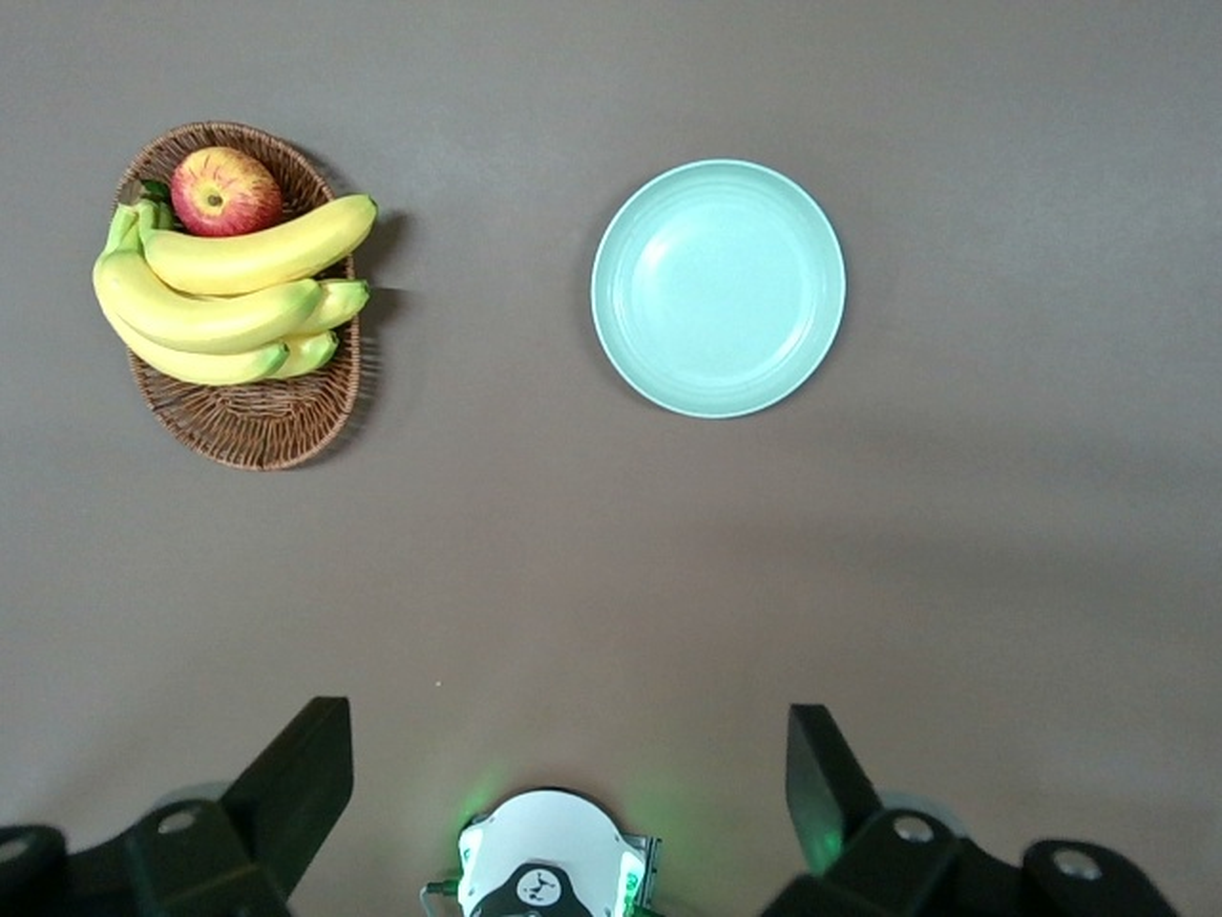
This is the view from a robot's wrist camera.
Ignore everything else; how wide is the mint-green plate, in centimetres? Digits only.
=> 19.7
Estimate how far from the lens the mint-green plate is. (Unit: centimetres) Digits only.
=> 59.6
